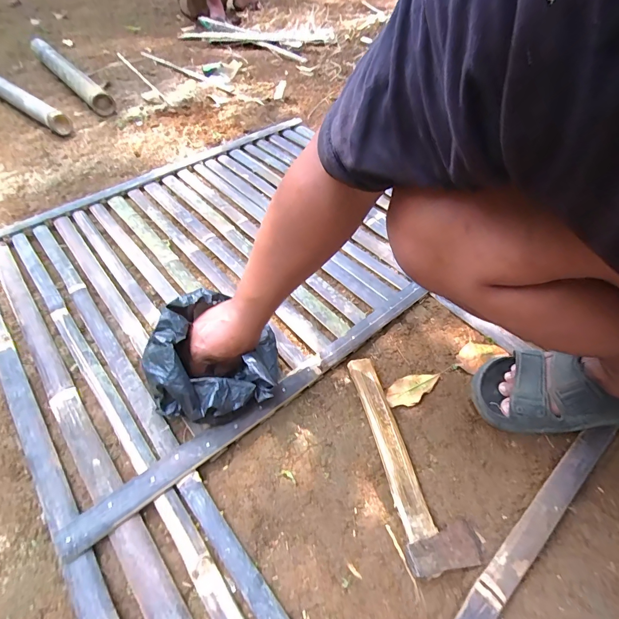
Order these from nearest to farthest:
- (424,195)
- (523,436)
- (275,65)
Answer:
(424,195) → (523,436) → (275,65)

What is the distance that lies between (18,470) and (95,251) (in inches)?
16.35

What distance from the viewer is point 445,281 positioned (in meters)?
0.312

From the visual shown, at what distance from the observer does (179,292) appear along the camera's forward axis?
66.0 cm

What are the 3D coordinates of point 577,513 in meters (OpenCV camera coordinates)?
(0.327, 0.250, 0.434)

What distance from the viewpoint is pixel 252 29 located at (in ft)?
5.582

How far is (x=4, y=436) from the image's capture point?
485mm

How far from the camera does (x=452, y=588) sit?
388mm

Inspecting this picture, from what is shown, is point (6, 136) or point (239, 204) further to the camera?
point (6, 136)

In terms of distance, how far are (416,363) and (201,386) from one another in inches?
13.01

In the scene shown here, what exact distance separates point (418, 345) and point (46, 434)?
0.556m

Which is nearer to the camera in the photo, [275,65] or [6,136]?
[6,136]

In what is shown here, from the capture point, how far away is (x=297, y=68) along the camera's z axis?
138.7cm

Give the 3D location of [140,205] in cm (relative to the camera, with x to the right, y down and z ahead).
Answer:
(-38.9, -23.9, 81.6)

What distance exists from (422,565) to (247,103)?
132.6 cm

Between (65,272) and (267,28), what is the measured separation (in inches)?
66.56

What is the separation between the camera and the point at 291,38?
160.2cm

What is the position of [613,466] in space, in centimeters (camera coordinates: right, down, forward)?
(39.8, 20.6, 46.6)

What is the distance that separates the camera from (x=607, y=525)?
42.7cm

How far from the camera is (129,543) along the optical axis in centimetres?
39.6

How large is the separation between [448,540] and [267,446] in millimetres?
240

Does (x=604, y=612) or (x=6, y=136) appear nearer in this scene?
(x=604, y=612)

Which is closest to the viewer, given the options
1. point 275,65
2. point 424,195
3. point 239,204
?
point 424,195
